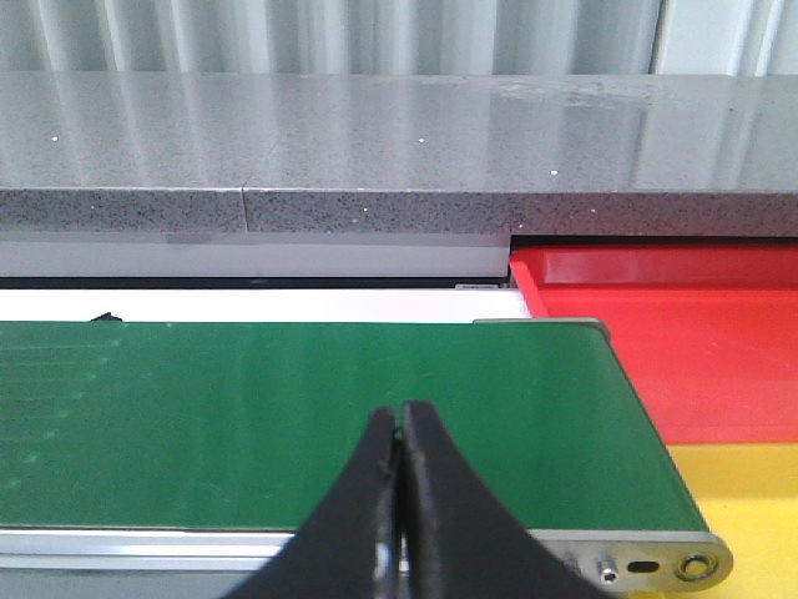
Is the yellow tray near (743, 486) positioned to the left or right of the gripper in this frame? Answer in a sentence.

The yellow tray near (743, 486) is positioned to the gripper's right.

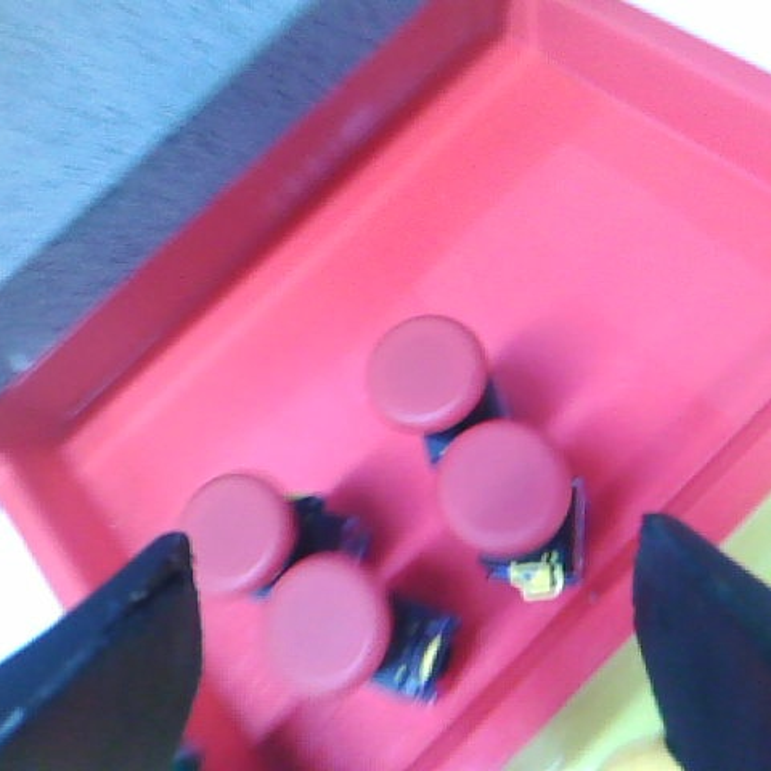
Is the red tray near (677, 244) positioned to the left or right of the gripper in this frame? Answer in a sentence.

The red tray near (677, 244) is positioned to the gripper's right.

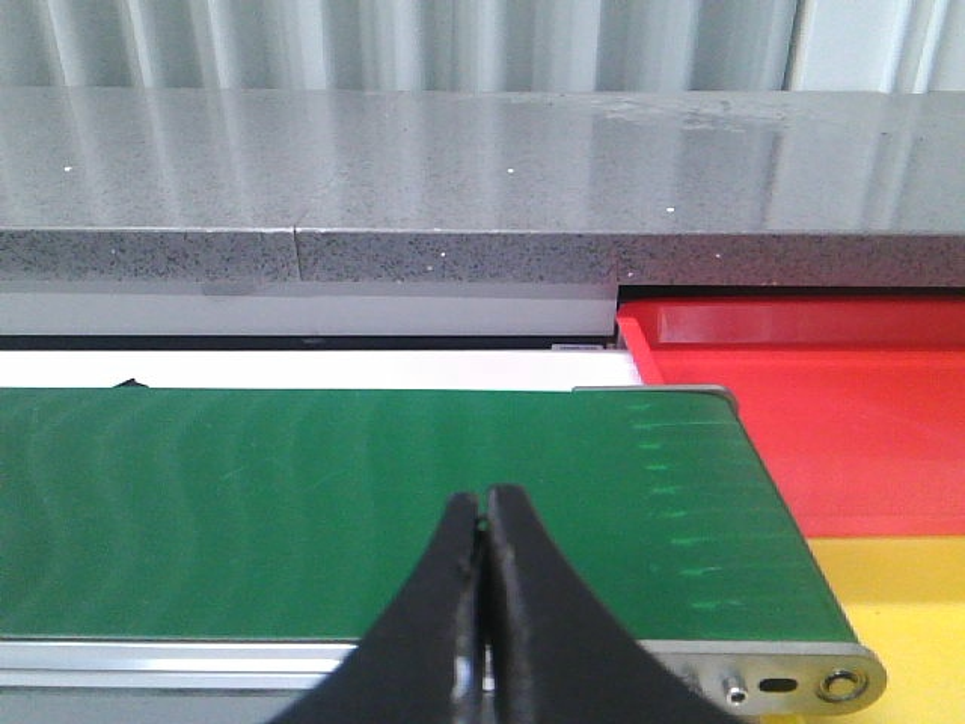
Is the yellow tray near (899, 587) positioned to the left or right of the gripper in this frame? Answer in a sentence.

The yellow tray near (899, 587) is positioned to the gripper's right.

